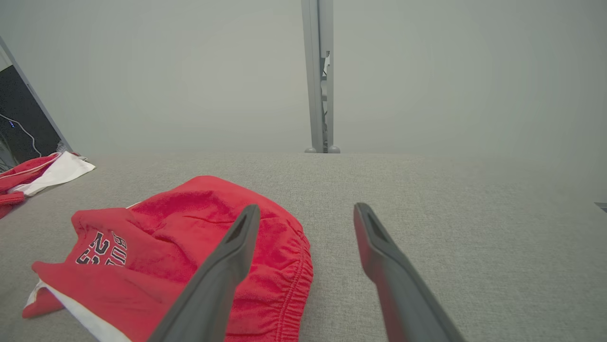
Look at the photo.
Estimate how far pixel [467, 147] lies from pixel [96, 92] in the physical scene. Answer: About 1.177 m.
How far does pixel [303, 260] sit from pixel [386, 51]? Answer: roughly 0.594 m
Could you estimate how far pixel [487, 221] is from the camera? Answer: It's roughly 0.257 m from the lens.
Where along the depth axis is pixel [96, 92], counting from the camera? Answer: Roughly 0.753 m.
